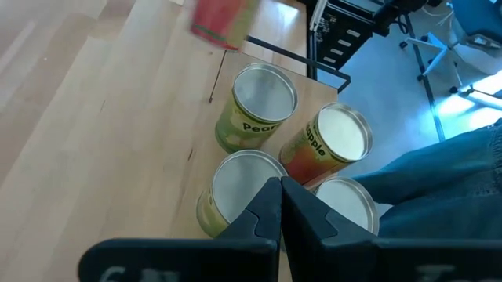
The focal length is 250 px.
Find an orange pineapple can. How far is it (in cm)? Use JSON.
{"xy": [332, 143], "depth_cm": 24.9}
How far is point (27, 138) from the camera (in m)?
0.381
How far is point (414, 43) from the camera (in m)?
2.259
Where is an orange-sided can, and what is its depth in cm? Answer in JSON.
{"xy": [223, 16], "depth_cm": 26.1}
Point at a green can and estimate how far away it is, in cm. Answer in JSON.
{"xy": [262, 103], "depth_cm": 24.9}
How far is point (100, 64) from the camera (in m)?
0.470
